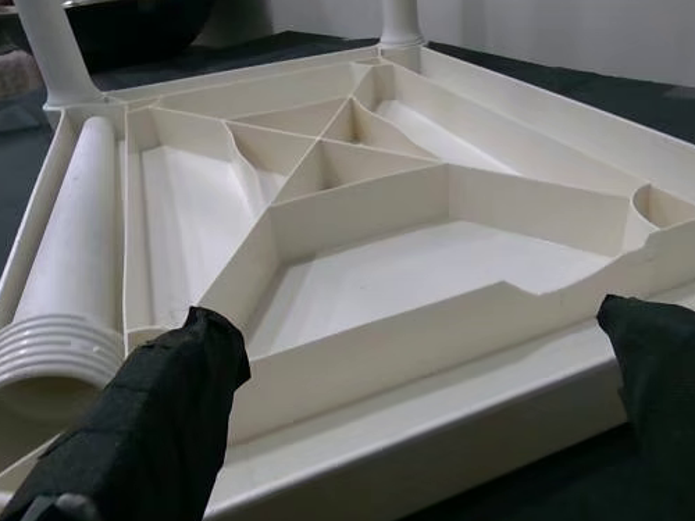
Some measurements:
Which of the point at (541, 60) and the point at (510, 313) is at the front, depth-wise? The point at (510, 313)
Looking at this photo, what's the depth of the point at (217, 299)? Around 224 mm
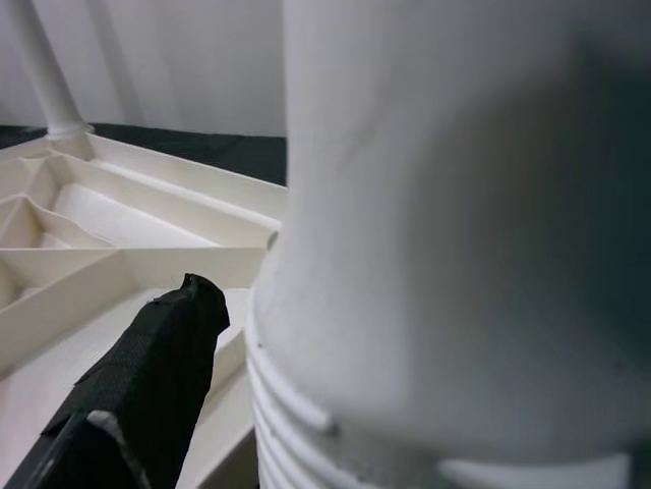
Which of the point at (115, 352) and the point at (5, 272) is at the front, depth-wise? The point at (115, 352)
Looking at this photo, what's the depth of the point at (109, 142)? Around 460 mm
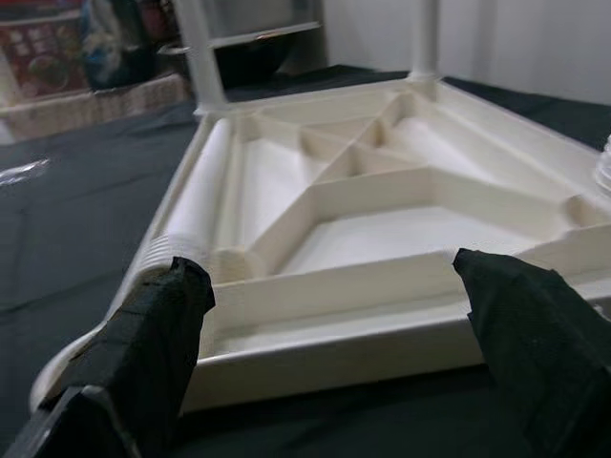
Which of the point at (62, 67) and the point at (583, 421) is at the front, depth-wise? The point at (583, 421)
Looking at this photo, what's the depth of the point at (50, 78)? Around 1060 mm
